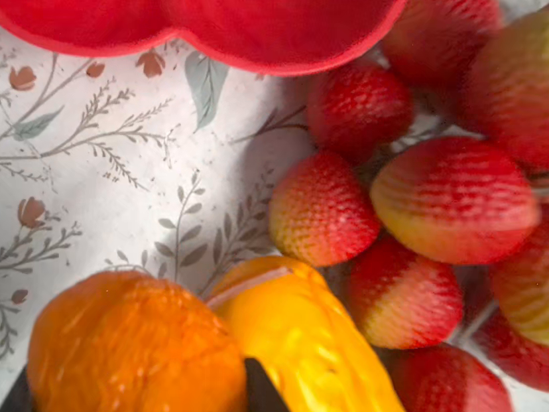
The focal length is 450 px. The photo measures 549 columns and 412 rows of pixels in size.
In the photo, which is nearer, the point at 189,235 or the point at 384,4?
the point at 384,4

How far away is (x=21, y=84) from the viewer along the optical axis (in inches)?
6.40

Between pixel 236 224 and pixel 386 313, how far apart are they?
5.9cm

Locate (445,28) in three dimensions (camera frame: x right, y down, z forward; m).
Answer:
(0.054, -0.056, 0.163)

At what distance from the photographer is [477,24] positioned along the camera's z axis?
163mm

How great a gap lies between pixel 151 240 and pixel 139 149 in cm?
3.5

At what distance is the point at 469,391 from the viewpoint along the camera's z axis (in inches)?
7.00

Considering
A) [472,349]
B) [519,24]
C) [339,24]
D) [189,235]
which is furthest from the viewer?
[472,349]

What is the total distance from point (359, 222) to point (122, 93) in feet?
0.33

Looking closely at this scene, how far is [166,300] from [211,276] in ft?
0.35

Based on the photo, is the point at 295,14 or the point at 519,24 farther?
the point at 295,14

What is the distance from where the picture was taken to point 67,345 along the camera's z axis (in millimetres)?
75

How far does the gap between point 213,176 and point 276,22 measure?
0.206ft

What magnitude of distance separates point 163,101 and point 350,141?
0.244ft

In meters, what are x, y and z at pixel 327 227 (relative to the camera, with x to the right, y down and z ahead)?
(0.016, 0.006, 0.169)

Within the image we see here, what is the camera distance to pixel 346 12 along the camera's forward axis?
0.17 m

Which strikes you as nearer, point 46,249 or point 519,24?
point 519,24

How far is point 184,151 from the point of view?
185 millimetres

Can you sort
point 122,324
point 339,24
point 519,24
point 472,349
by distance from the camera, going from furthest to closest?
1. point 472,349
2. point 339,24
3. point 519,24
4. point 122,324

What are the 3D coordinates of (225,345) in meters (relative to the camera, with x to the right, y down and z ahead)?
(-0.010, 0.023, 0.087)

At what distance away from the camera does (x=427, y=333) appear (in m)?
0.18

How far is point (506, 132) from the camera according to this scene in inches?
5.76

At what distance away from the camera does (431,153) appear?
0.15m
